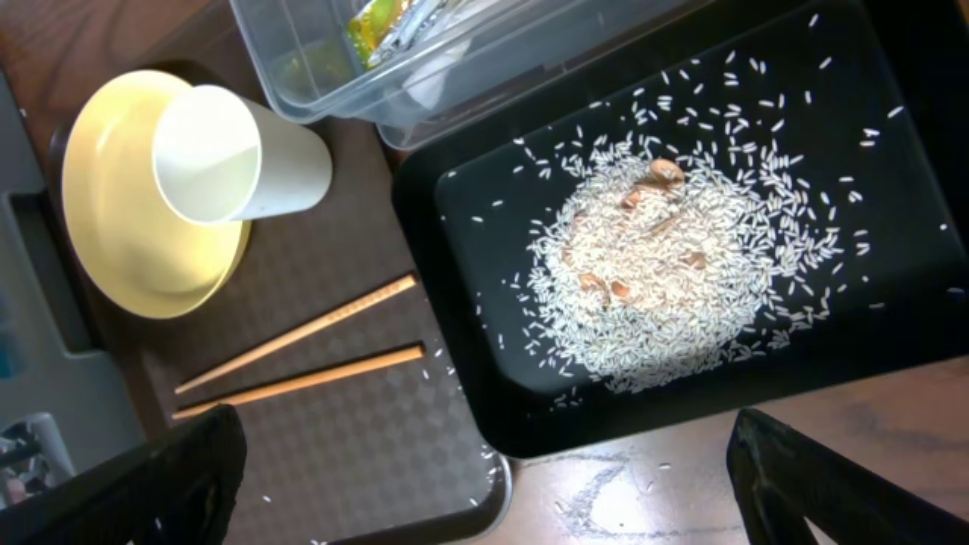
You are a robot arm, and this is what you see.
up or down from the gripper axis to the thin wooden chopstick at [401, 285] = down
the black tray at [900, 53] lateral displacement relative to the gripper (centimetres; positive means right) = 20.0
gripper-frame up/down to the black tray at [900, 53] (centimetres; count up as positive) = 6.8
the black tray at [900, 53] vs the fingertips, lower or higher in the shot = higher
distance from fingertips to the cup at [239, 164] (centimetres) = 26.7
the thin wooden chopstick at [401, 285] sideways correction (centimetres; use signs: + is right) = -5.4
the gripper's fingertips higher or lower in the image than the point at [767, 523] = higher
